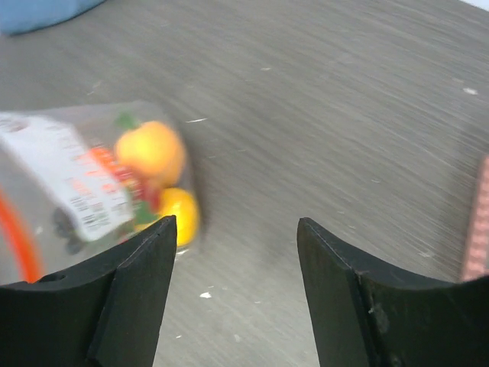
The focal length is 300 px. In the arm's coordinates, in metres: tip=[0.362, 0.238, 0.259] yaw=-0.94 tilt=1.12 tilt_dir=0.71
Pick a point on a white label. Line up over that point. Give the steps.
White label: pixel (50, 149)
Where the gripper would land: (272, 245)
Gap right in the picture ≈ -0.151 m
Gap up in the picture ≈ 0.063 m
Picture right, in the arm's axes = (cos(yaw), sin(yaw)) = (cos(-0.94), sin(-0.94)) = (0.590, -0.808)
Picture up, in the arm's axes = (-sin(yaw), cos(yaw)) = (0.808, 0.590)
Move = gap right × picture right + gap up × picture up = -0.151 × (0.590, -0.808) + 0.063 × (0.808, 0.590) = (-0.038, 0.159) m
New position = tip + move = (0.362, 0.238) + (-0.038, 0.159) = (0.324, 0.397) m
Distance to move = √((-0.038)² + 0.159²) = 0.163 m
Lined up to begin with (within 0.02 m)? 0.163 ≥ 0.02, so no
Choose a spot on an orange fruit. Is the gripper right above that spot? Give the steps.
Orange fruit: pixel (151, 148)
Where the gripper would land: (272, 245)
Gap right in the picture ≈ -0.126 m
Gap up in the picture ≈ 0.104 m
Picture right, in the arm's axes = (cos(yaw), sin(yaw)) = (cos(-0.94), sin(-0.94)) = (0.590, -0.808)
Picture up, in the arm's axes = (-sin(yaw), cos(yaw)) = (0.808, 0.590)
Move = gap right × picture right + gap up × picture up = -0.126 × (0.590, -0.808) + 0.104 × (0.808, 0.590) = (0.010, 0.163) m
New position = tip + move = (0.362, 0.238) + (0.010, 0.163) = (0.372, 0.401) m
Distance to move = √(0.010² + 0.163²) = 0.163 m
Lined up (within 0.02 m)? 0.163 ≥ 0.02, so no
